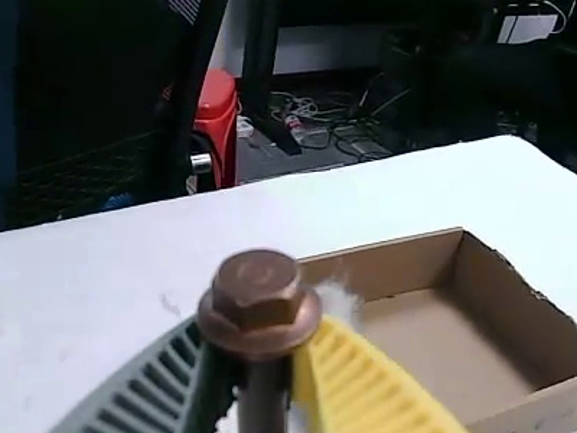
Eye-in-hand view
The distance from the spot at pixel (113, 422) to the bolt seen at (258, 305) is 1.1 inches.
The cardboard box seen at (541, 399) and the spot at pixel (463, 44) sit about 70.2 inches from each other.
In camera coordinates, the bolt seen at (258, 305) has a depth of 4.3 inches.
